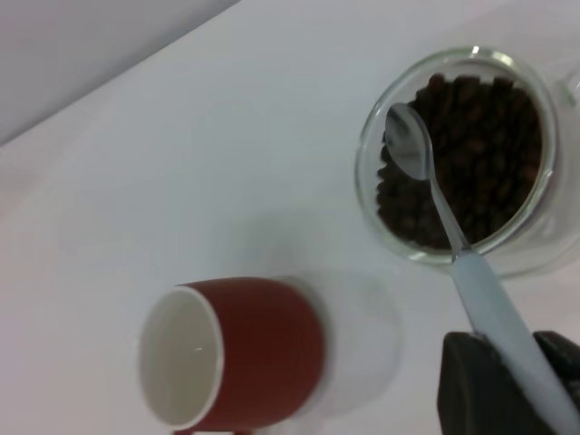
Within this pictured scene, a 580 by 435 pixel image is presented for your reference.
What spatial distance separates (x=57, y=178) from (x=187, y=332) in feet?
1.263

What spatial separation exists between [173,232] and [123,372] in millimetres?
136

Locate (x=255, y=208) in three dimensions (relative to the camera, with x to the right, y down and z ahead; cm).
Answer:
(-2.3, -1.1, 41.1)

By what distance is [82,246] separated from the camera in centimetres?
57.9

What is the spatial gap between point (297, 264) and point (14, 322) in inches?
17.71

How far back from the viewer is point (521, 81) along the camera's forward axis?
21.0cm

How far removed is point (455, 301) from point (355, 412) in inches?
3.62

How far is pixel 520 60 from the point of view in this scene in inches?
11.43

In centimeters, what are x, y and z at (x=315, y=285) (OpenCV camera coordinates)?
(2.0, 4.1, 36.1)

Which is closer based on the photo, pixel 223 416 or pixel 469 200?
pixel 469 200

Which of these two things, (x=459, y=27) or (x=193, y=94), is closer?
(x=459, y=27)

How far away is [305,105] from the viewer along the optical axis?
39.0 centimetres

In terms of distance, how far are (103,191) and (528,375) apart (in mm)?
511

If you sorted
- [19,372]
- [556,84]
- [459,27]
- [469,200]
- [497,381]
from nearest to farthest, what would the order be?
[497,381] < [469,200] < [556,84] < [459,27] < [19,372]

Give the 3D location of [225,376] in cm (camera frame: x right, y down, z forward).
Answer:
(-3.1, 7.9, 28.4)

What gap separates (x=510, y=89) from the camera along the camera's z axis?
8.50 inches

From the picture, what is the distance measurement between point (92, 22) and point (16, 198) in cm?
31.1

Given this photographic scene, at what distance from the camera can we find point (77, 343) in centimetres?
55.8

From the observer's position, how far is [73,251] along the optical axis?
590 millimetres

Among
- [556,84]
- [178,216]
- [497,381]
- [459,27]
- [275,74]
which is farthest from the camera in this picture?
[178,216]

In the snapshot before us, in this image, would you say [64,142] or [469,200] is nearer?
[469,200]

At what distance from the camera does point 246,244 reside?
1.350 ft

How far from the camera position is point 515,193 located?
0.705 ft
